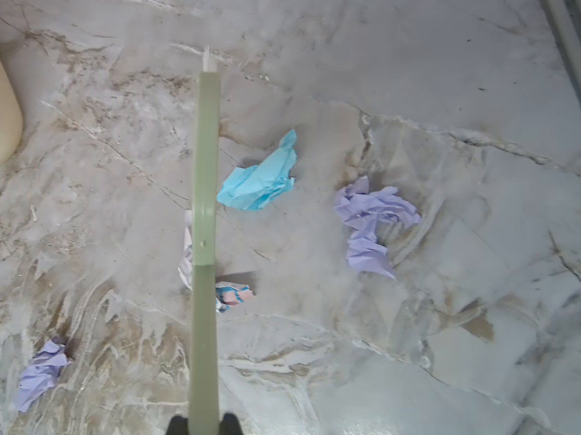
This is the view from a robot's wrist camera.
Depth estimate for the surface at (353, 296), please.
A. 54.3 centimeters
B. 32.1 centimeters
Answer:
B
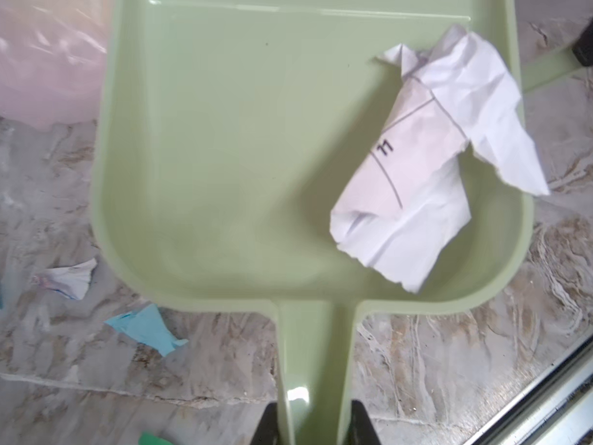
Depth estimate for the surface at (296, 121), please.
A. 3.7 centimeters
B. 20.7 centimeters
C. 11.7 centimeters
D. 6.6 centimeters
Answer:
C
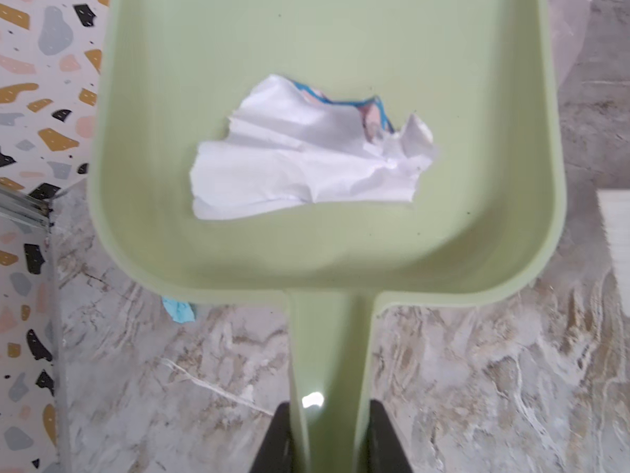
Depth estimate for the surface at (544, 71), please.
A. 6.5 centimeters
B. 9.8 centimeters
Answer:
B
